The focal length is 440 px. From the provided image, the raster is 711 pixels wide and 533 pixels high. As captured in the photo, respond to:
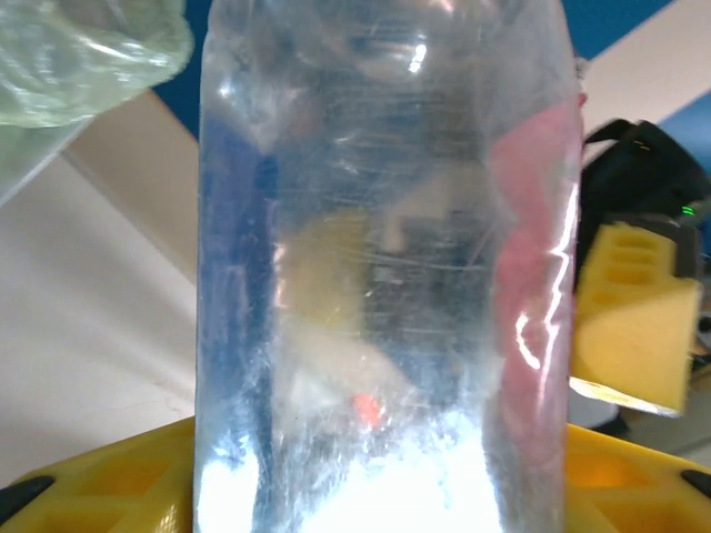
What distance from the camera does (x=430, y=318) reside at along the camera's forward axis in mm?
54

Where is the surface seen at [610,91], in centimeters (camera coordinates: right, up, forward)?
(33.6, 23.0, 57.1)

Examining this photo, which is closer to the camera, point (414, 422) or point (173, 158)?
point (414, 422)

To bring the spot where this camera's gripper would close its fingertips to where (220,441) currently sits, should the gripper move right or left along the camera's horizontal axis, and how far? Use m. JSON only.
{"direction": "left", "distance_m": 0.019}

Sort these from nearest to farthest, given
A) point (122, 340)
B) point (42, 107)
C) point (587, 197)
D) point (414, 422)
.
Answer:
point (414, 422) → point (587, 197) → point (42, 107) → point (122, 340)

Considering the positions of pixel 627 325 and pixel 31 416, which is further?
pixel 31 416

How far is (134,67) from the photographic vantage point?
0.302 m

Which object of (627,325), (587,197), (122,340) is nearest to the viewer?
(627,325)

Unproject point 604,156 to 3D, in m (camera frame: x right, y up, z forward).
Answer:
(0.130, 0.057, 0.227)

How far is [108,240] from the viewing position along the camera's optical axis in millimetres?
569

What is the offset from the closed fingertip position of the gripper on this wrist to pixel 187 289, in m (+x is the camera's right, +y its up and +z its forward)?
(-0.250, 0.000, 0.549)

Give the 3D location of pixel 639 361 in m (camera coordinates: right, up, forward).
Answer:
(0.066, -0.022, 0.102)

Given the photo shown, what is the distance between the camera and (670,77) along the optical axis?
21.97 inches

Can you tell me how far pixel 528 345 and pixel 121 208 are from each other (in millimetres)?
695

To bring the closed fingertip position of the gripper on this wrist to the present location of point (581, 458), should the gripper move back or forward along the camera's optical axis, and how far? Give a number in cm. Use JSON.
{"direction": "back", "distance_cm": 2.3}

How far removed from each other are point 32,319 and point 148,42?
0.301 metres

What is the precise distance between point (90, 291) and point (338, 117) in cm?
54.5

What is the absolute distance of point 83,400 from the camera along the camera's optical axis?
0.428 meters

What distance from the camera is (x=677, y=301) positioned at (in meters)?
0.104

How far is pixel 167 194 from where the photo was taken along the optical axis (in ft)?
2.251

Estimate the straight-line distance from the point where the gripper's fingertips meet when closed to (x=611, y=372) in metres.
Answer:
0.059

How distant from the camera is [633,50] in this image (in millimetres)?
550

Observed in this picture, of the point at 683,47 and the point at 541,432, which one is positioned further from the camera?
the point at 683,47

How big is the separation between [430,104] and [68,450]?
0.471 metres

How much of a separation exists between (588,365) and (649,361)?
16 millimetres

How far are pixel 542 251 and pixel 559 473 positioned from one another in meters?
0.033

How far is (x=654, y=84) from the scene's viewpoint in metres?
0.563
